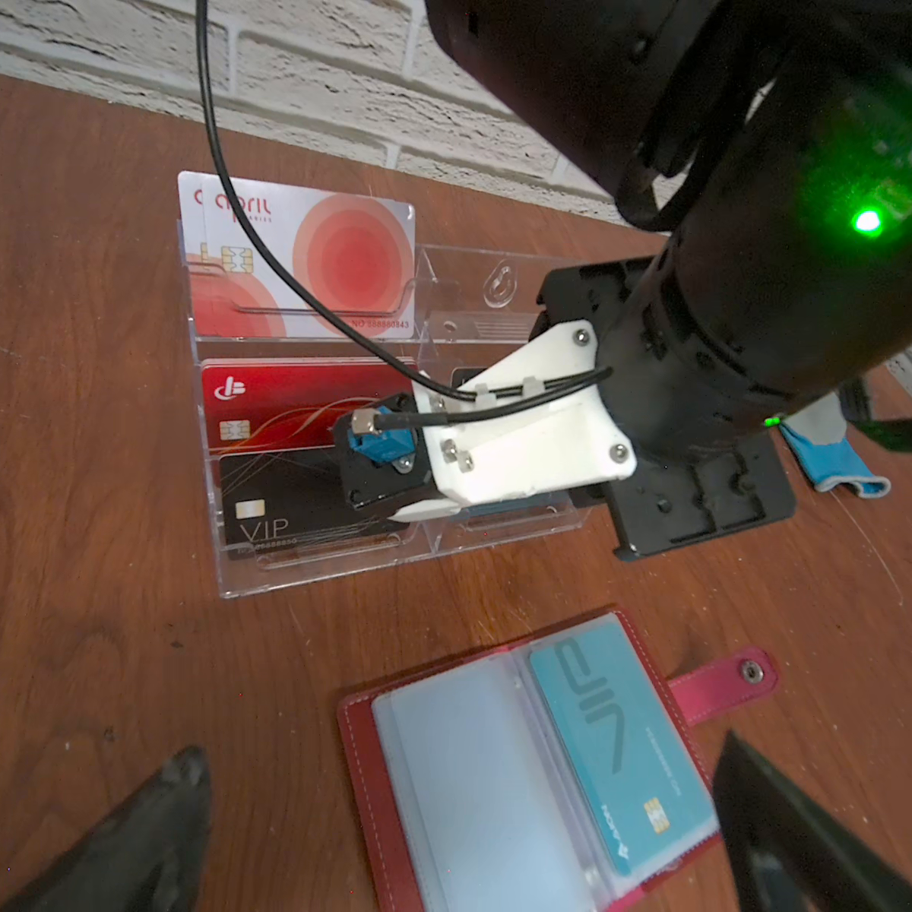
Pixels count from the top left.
**Question:** With the least rotation, the arm should get the red card @ x=286, y=403 off the edge of the image. Should the camera yaw left or right? Return JSON.
**Answer:** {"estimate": "right"}

**Question:** With the picture turned half a revolution, where would the red card @ x=286, y=403 lie relative to the gripper, right or left? Return JSON.
**Answer:** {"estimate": "right"}

